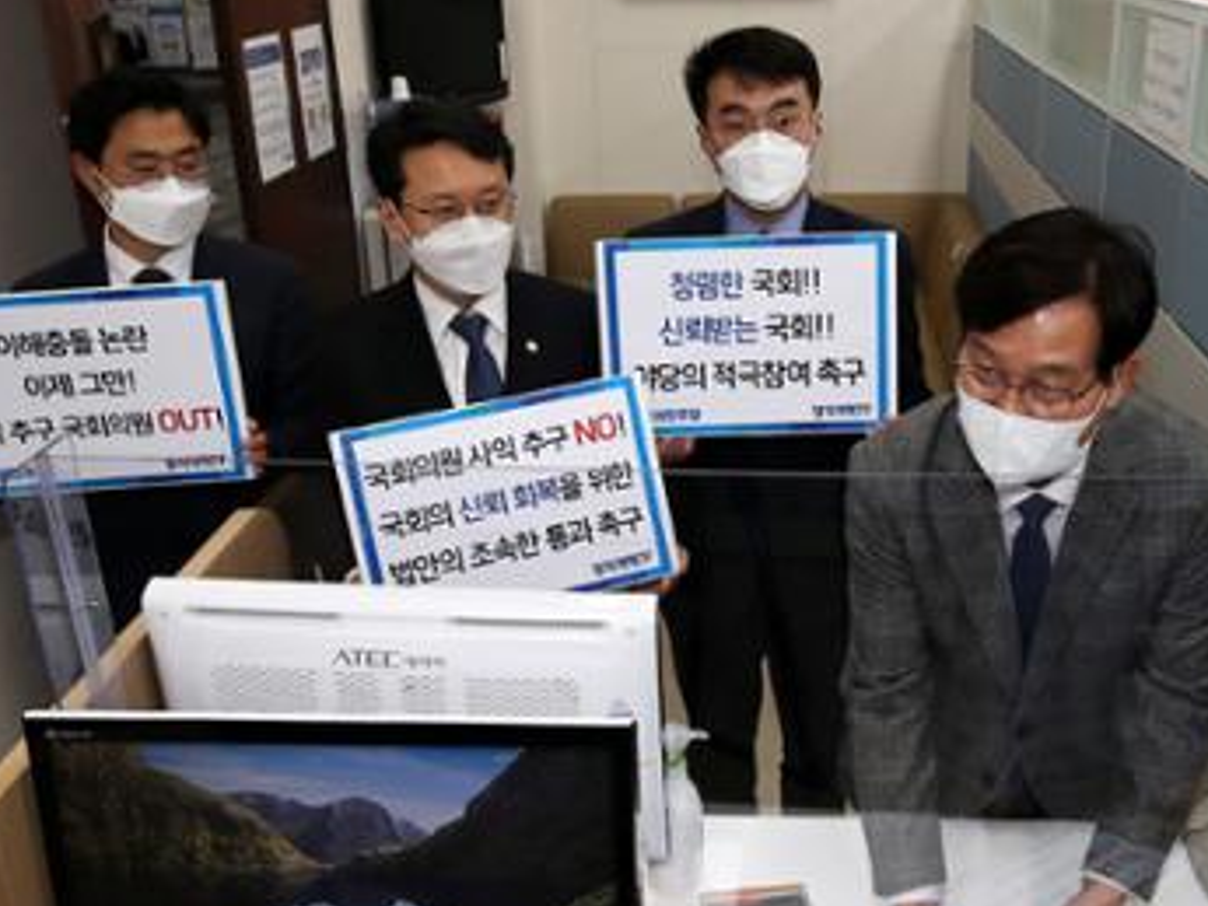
The depth at the man wearing white face mask at column 1034, row 596 is 2.06 m.
Of the white placard with red text at column 512, row 494 and the computer monitor at column 341, row 872, the one in front from the camera's view is the computer monitor.
The overall length of the white placard with red text at column 512, row 494 works out to 0.36 m.
